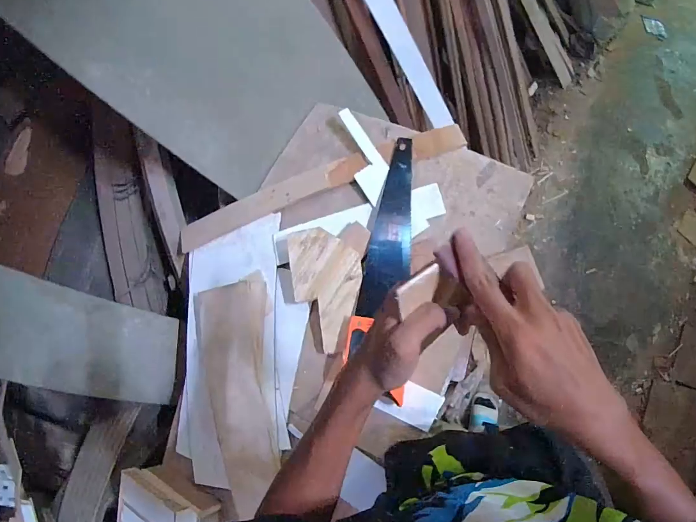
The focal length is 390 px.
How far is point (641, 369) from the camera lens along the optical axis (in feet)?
3.666

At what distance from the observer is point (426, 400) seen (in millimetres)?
644

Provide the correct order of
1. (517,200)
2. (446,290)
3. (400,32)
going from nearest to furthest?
(446,290)
(517,200)
(400,32)

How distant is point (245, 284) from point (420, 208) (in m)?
0.370

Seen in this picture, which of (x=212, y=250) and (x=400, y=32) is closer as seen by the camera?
(x=212, y=250)

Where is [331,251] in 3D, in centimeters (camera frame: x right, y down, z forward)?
(-3.1, -1.7, 73.5)

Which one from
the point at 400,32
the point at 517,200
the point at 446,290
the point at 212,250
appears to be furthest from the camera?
the point at 400,32

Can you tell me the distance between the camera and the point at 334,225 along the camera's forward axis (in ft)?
2.532

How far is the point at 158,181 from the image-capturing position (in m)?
0.814

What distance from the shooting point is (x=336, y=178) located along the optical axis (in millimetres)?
812

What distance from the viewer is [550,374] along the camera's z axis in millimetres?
228

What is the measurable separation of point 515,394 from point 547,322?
0.056 m

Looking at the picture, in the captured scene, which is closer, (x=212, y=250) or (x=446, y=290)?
(x=446, y=290)

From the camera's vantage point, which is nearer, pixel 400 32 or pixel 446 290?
pixel 446 290

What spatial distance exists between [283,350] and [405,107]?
34.98 inches

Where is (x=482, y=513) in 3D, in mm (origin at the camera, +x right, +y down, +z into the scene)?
(107, 223, 280)

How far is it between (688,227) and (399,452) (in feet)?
4.881

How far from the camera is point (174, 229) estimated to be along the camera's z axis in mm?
860

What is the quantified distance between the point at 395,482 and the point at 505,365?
1.320 feet

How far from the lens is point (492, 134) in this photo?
1.300 metres

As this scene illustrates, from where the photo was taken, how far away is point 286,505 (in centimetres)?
33.5

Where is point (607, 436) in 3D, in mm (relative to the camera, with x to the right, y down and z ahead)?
(181, 127, 216)

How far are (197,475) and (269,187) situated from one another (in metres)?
0.617
